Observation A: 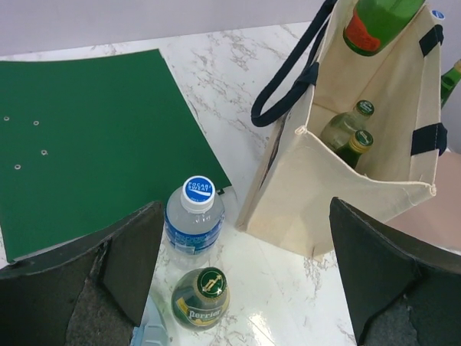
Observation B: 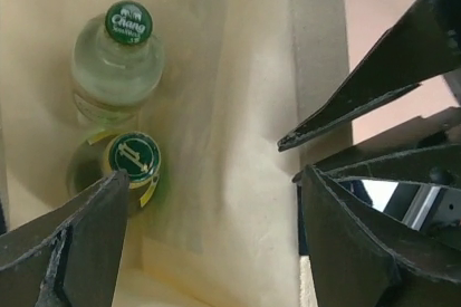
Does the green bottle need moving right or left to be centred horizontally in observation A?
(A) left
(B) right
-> A
